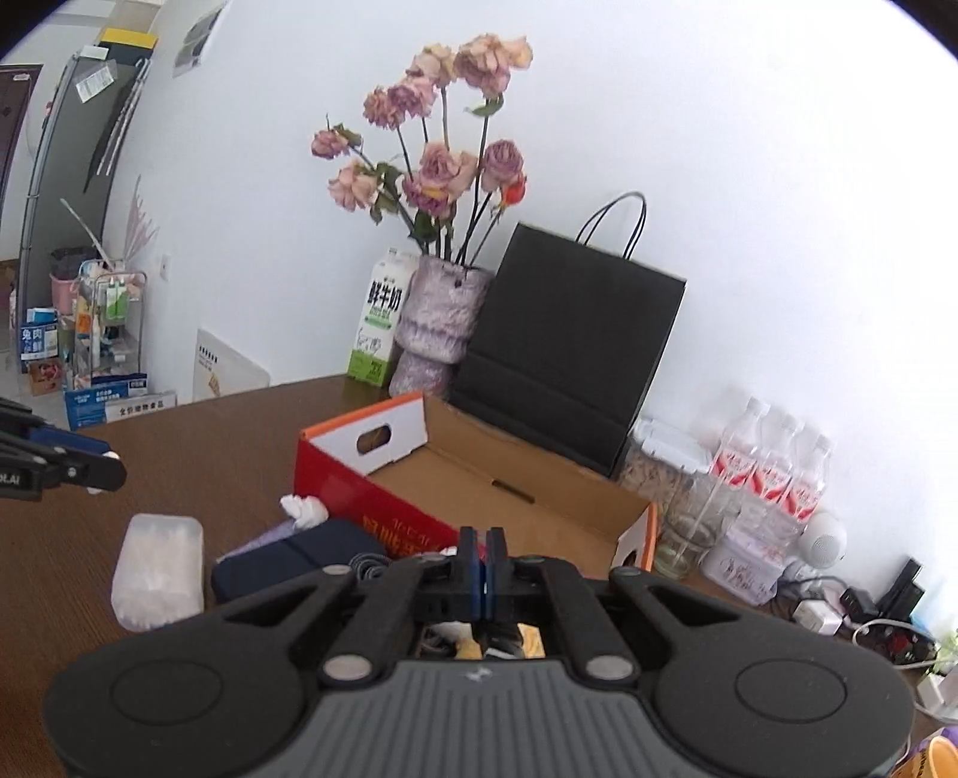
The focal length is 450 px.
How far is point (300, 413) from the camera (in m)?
0.581
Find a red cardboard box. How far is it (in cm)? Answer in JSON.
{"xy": [430, 460], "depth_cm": 57.1}
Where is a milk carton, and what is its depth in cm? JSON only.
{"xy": [374, 355], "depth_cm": 73.9}
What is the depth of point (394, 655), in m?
0.061
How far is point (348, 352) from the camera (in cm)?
89.4
